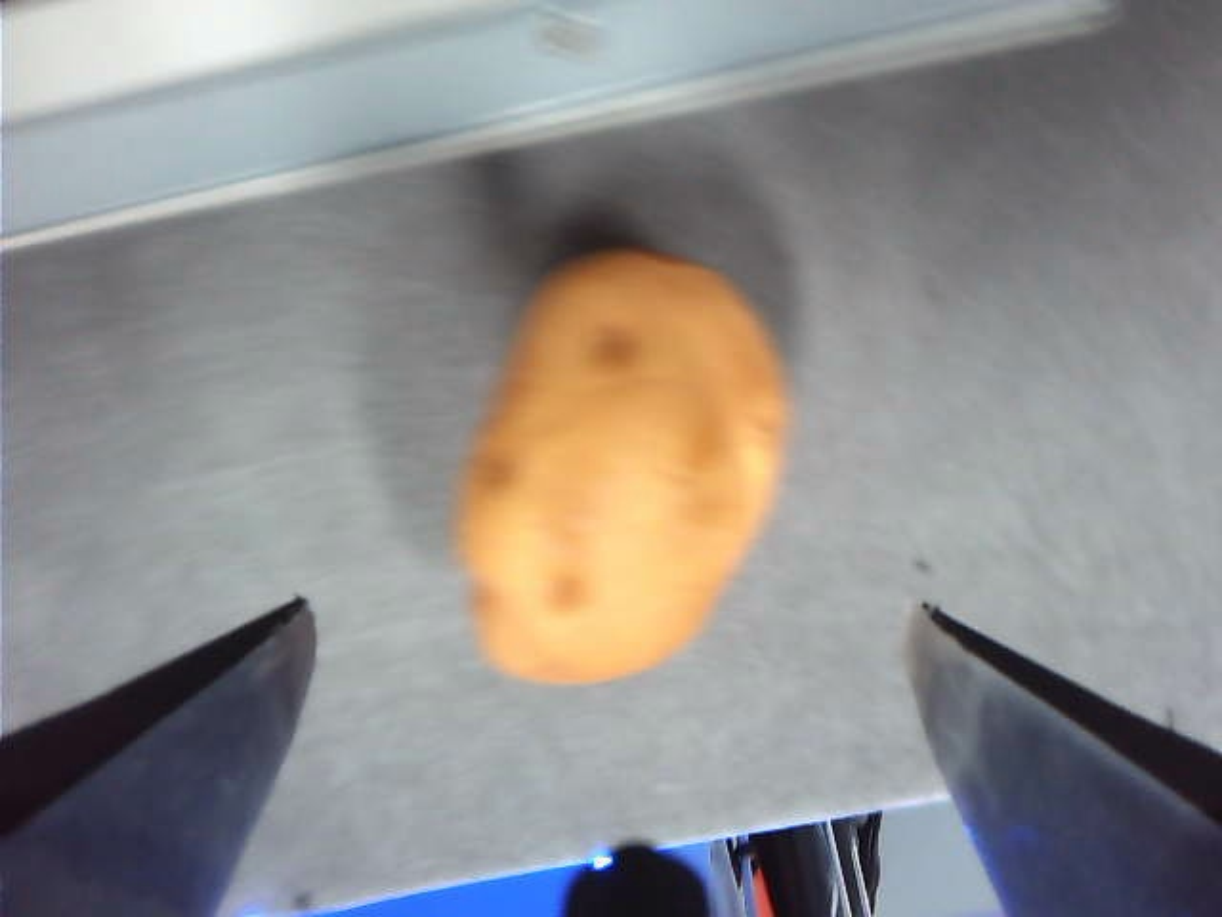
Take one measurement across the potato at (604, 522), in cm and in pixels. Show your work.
Physical size ≈ 9.8 cm
Endpoints: (542, 681), (704, 269)
Apparent size = √((704 − 542)² + (681 − 269)²) = 443 px
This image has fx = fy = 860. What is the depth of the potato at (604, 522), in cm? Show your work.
Distance from the camera = focal length × physical size ÷ apparent size = 860 × 9.8 ÷ 443 = 19.0 cm
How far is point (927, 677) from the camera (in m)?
0.128
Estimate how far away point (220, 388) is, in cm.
22.0
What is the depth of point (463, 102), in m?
0.196
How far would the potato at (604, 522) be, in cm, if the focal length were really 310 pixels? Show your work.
Distance from the camera = focal length × physical size ÷ apparent size = 310 × 9.8 ÷ 443 = 6.9 cm
